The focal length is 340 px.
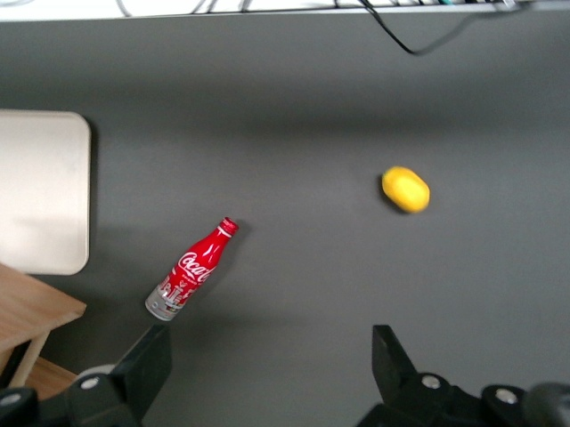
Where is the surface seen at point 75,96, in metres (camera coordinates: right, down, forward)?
(-0.357, -0.196, 0.567)

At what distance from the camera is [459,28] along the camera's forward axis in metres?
0.560

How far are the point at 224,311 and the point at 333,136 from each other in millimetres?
346

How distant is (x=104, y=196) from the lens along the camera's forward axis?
0.575 m

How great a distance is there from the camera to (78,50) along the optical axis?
56.3 centimetres

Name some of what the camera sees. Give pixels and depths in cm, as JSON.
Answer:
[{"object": "red cola bottle", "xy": [192, 269], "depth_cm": 52.8}]

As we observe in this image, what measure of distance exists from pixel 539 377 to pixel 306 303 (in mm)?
418

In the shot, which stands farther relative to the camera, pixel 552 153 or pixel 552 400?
pixel 552 153

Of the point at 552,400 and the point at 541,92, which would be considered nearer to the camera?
the point at 552,400

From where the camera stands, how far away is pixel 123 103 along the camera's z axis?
1.862 ft

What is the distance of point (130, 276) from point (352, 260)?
0.376 metres

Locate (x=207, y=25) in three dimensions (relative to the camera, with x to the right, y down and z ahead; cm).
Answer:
(-13.5, -31.1, 56.1)

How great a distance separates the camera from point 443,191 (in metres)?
0.569

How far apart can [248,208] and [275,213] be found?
45 millimetres

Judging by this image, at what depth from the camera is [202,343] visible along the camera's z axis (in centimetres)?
58.2

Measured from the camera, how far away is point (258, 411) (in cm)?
58.6

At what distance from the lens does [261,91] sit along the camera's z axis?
565 millimetres

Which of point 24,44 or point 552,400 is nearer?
point 552,400
